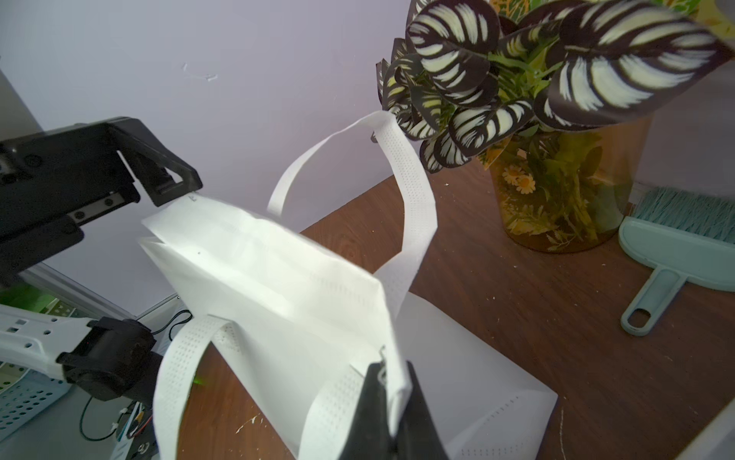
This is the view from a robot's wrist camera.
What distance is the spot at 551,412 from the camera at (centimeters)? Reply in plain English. The depth of the spot at 551,412 is 22.6 centimeters.
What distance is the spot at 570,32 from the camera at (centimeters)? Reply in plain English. In camera coordinates, the spot at 570,32 has a depth of 13.2 centimeters.
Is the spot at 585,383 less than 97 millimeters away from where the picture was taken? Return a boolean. False
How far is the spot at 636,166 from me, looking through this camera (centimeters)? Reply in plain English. In camera coordinates, the spot at 636,166 has a depth of 27.4 centimeters.
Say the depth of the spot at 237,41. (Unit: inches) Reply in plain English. From the lens, the spot at 237,41 is about 19.6 inches away.
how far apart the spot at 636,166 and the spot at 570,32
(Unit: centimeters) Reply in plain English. The straight-line distance between the spot at 636,166 and the spot at 570,32 is 22.8 centimeters.
